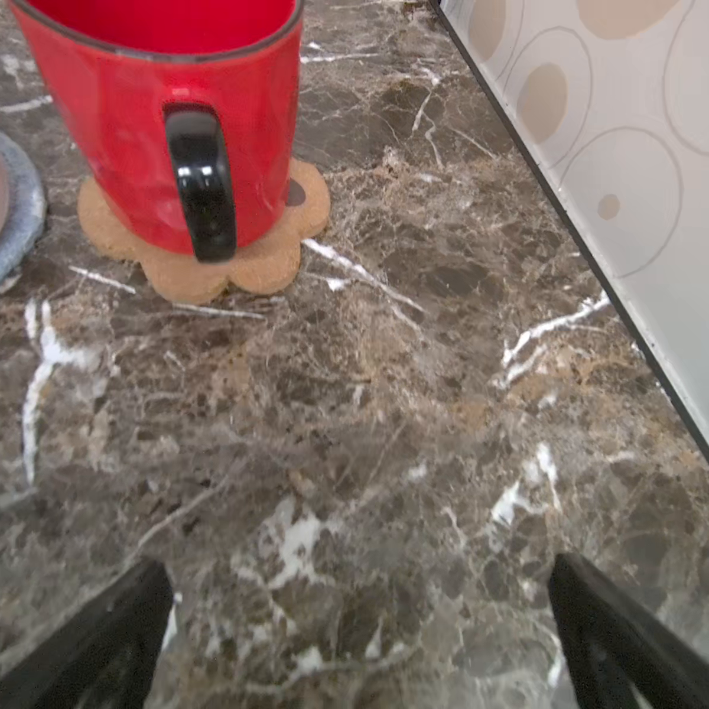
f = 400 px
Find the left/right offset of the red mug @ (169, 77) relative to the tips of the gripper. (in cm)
left 5.1
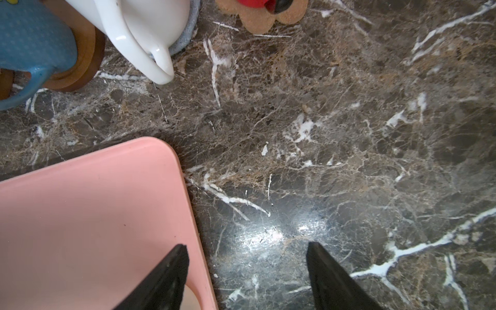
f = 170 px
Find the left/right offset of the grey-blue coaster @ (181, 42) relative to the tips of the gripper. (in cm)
left 6.9
